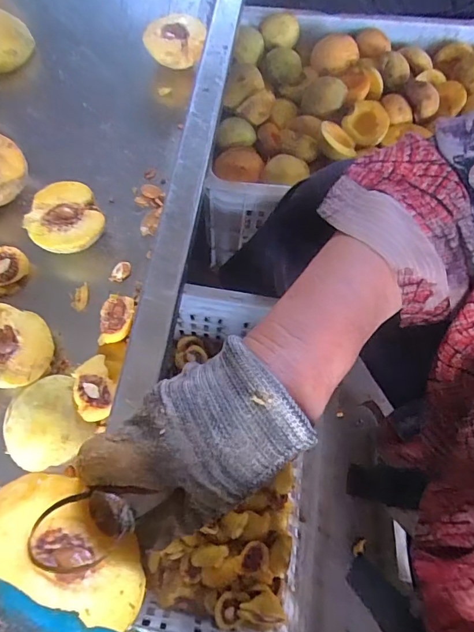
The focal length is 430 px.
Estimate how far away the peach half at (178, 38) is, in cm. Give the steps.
Endpoints: (142, 39), (205, 39)
Real span ≈ 6.7 cm
Span in pixels = 205 − 142 = 63 px
Distance from the camera = focal length × real span / span in pixels = 430 × 6.7 / 63 = 45.7 cm
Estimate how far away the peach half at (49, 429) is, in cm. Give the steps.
Endpoints: (17, 465), (96, 426)
Real span ≈ 6.2 cm
Span in pixels = √((96 − 17)² + (465 − 426)²) = 88 px
Distance from the camera = focal length × real span / span in pixels = 430 × 6.2 / 88 = 30.3 cm
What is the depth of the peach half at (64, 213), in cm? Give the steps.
Endpoints: (23, 218), (105, 219)
Real span ≈ 7.0 cm
Span in pixels = √((105 − 23)² + (219 − 218)²) = 82 px
Distance from the camera = focal length × real span / span in pixels = 430 × 7.0 / 82 = 36.7 cm
